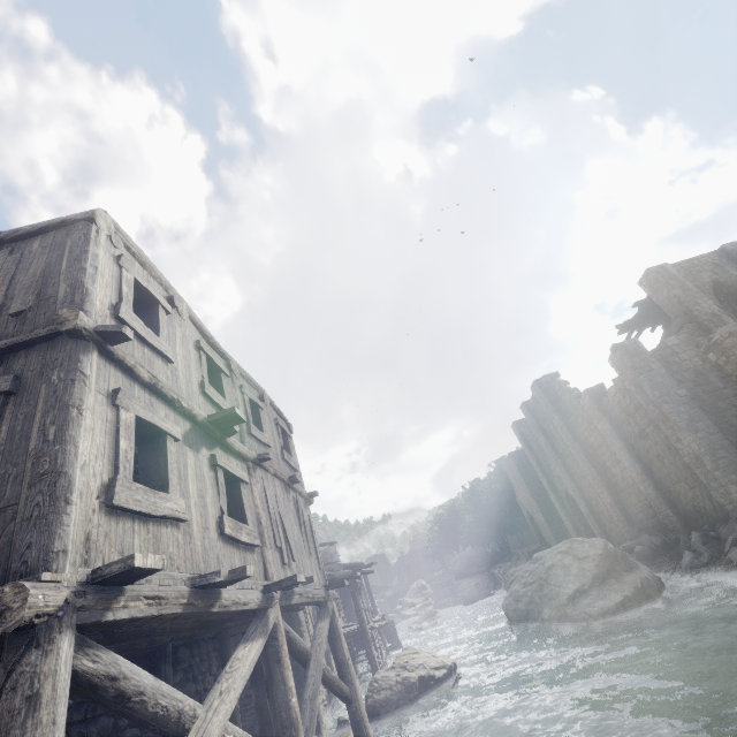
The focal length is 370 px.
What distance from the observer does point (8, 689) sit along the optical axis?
244 cm

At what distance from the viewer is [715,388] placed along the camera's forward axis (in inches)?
702

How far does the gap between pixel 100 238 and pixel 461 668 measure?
72.0 ft

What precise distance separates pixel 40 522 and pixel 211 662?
7.07 metres

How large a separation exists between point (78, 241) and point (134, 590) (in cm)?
475

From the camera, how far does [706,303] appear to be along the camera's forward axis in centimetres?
1994

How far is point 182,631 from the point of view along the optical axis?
5.61m

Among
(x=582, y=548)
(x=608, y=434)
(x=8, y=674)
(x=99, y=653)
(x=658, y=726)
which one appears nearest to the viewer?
(x=8, y=674)

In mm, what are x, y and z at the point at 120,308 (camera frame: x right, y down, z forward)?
(-3546, -864, 5266)

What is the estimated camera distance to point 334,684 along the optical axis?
8.71 metres

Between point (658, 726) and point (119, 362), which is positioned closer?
point (119, 362)

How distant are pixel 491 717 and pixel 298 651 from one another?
320 inches

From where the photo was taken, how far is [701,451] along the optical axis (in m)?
16.3

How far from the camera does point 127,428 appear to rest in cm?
441

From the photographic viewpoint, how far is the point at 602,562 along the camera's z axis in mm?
16047

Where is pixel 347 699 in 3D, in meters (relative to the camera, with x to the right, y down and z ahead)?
(-0.53, 8.28, 9.21)

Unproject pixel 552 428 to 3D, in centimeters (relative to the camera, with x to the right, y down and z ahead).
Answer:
(1528, 503, 3066)

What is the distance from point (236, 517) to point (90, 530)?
3.71 m

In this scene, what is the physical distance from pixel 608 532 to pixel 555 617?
14.8 meters

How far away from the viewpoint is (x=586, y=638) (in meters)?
14.5

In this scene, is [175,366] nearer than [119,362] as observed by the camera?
No

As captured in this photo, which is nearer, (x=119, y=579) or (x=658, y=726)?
(x=119, y=579)

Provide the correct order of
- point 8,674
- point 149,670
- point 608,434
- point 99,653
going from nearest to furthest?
point 8,674, point 99,653, point 149,670, point 608,434
